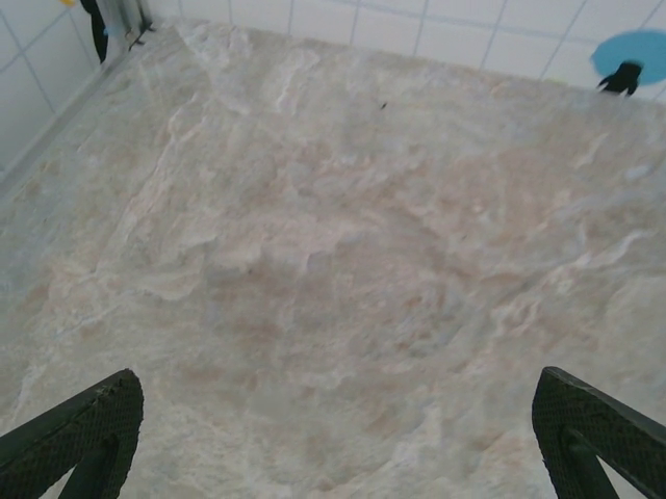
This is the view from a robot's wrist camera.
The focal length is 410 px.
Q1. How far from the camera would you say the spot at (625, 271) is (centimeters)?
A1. 30.6 centimeters.

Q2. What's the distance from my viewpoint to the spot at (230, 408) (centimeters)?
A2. 23.2 centimeters.

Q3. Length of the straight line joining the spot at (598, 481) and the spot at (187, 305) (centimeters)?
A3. 23.8 centimeters.

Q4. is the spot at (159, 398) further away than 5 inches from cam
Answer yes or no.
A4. Yes.

